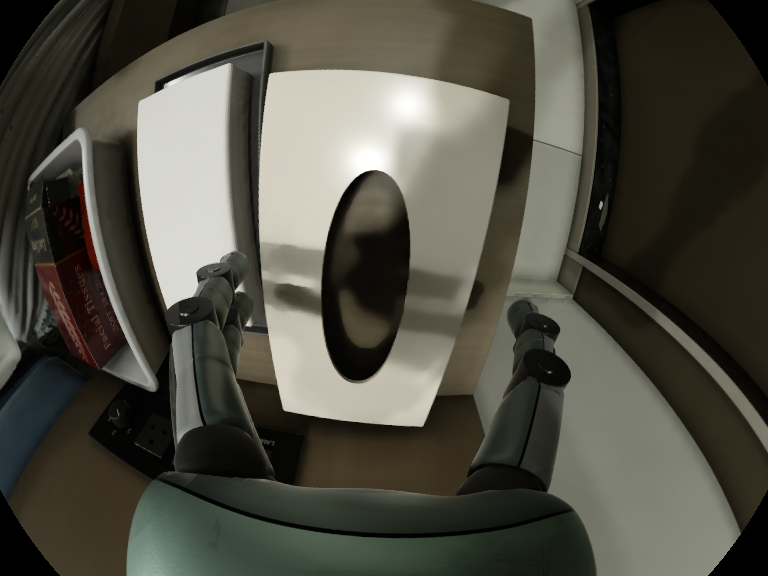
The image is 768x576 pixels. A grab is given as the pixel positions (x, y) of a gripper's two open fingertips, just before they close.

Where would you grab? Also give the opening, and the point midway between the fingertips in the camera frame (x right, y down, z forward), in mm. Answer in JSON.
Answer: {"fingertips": [[379, 280], [478, 275]], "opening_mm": 70, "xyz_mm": [32, -7, 178]}

